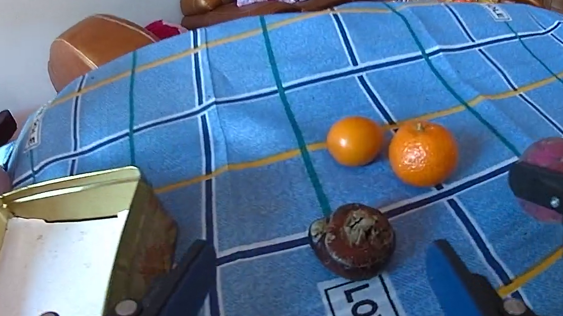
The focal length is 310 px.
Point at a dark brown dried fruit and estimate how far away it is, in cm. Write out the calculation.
Position in the image: (353, 239)
Opposite edges: (322, 262), (389, 222)
Apparent span = √((389 - 322)² + (262 - 222)²) = 78 px
True span ≈ 4.0 cm
Depth = focal length · true span / apparent span = 310 · 4.0 / 78 = 15.9 cm
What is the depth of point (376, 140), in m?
0.212
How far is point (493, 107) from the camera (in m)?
0.248
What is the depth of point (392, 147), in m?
0.196
